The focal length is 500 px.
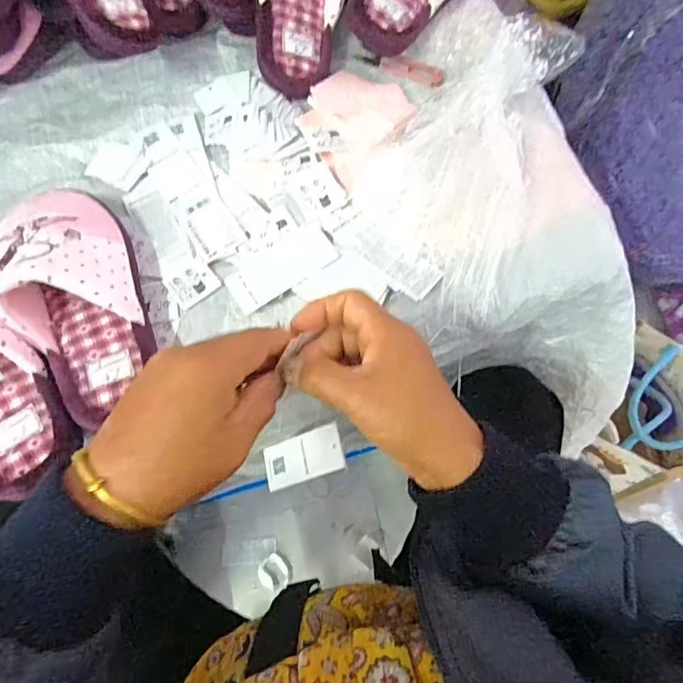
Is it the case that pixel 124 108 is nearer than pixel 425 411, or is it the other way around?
pixel 425 411

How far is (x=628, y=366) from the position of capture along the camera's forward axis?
1.708 feet

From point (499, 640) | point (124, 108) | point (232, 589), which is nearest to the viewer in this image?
point (499, 640)

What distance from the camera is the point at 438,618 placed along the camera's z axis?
9.91 inches

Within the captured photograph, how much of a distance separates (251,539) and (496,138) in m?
0.73

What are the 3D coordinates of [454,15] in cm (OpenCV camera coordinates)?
(12.3, -35.7, 54.3)

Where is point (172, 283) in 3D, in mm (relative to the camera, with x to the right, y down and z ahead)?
(-152, -52, 446)

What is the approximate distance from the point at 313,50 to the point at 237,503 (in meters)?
0.71

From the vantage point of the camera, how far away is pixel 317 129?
486 millimetres

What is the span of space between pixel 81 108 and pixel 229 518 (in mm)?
656

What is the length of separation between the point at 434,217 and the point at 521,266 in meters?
0.09

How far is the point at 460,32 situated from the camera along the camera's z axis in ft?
1.69

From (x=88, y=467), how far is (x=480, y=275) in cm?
32.1

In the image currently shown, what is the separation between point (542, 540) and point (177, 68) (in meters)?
0.57

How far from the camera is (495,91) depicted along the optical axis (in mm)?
448

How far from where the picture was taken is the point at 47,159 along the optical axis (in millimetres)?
506

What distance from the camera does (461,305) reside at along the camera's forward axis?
1.388 feet

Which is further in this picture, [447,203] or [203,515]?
[203,515]

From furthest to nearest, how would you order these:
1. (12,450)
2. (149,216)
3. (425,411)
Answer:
(149,216)
(12,450)
(425,411)

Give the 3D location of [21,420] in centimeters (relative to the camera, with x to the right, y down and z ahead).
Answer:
(-24.6, 6.1, 38.1)

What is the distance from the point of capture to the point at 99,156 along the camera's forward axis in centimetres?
50.9

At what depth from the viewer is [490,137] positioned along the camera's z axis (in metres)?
0.44
